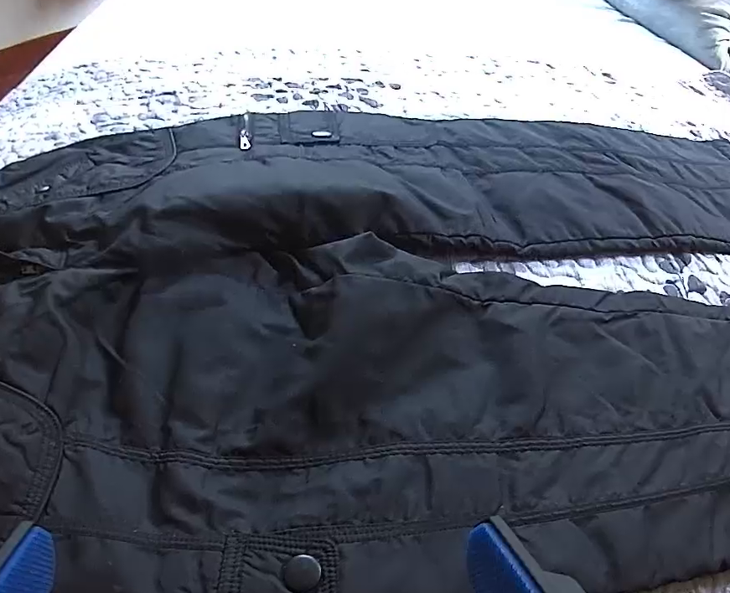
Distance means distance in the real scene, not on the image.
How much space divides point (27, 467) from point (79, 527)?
0.152 ft

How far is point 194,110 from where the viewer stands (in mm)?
528

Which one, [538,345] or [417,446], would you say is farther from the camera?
[538,345]

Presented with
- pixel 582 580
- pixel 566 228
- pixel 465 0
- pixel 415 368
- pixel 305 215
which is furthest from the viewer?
pixel 465 0

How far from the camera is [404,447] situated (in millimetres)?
261

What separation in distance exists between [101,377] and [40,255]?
0.115m

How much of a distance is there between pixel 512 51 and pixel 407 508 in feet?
2.435

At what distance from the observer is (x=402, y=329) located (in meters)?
0.297

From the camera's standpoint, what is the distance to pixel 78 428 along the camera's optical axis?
0.812 feet

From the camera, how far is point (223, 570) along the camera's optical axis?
0.208m

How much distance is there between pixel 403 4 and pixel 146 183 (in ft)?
2.383

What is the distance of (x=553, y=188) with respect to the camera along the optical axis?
0.426m

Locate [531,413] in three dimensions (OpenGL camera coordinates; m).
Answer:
(0.099, -0.064, -0.284)

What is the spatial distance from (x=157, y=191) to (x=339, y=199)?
126 mm

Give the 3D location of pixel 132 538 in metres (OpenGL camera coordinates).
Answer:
(-0.111, -0.117, -0.211)

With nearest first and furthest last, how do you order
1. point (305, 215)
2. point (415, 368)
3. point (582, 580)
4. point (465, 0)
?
point (582, 580) → point (415, 368) → point (305, 215) → point (465, 0)

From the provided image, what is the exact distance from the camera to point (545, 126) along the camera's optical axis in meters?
0.509

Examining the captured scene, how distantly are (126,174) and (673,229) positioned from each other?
486mm

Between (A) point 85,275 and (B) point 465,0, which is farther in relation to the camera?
(B) point 465,0

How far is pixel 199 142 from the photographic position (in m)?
0.440

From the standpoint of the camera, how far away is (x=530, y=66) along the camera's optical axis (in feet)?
2.295

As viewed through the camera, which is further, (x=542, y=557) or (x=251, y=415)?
(x=251, y=415)

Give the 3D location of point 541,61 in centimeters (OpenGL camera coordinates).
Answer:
(29.0, 37.1, -71.9)
